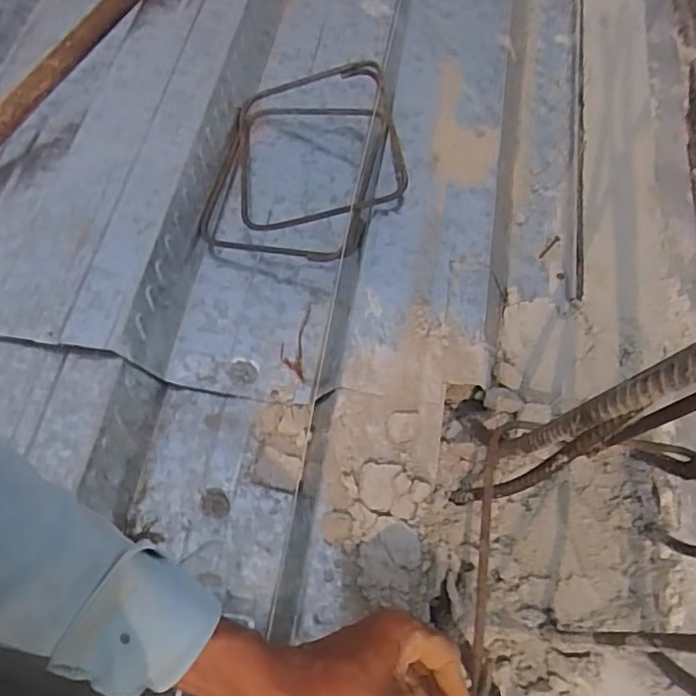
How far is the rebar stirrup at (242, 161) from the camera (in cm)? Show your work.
Edge pixels: (213, 185), (408, 185)
True span ≈ 22.2 cm
Span in pixels = 408 − 213 = 195 px
Focal length ≈ 600 px
Depth = focal length × true span ÷ span in pixels = 600 × 22.2 ÷ 195 = 68.3 cm
